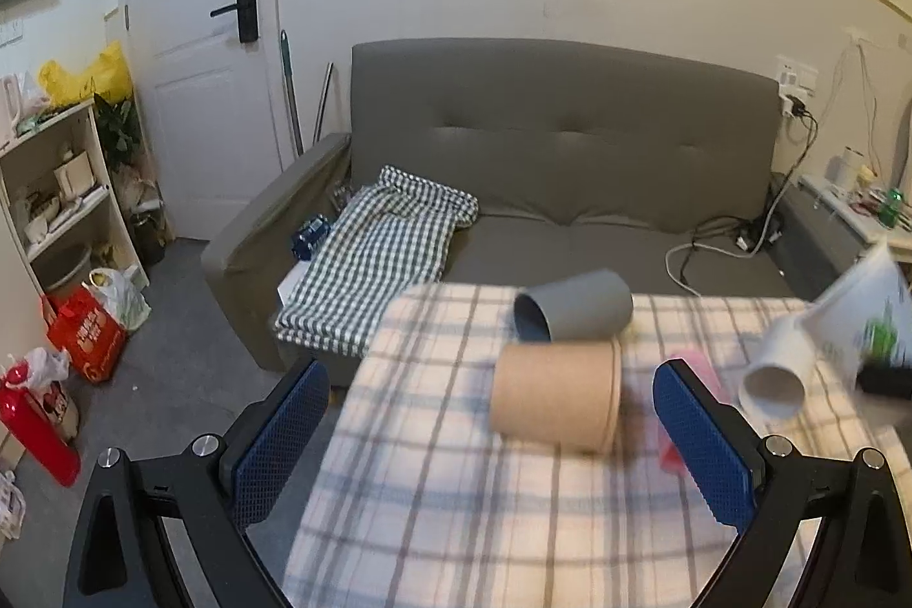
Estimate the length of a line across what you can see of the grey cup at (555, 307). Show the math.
Actual span ≈ 11.7 cm
Edge pixels: (511, 311), (632, 302)
Apparent span = √((632 − 511)² + (311 − 302)²) = 121 px
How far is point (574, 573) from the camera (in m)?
0.194
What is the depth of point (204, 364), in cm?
91.2
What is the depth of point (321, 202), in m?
0.929
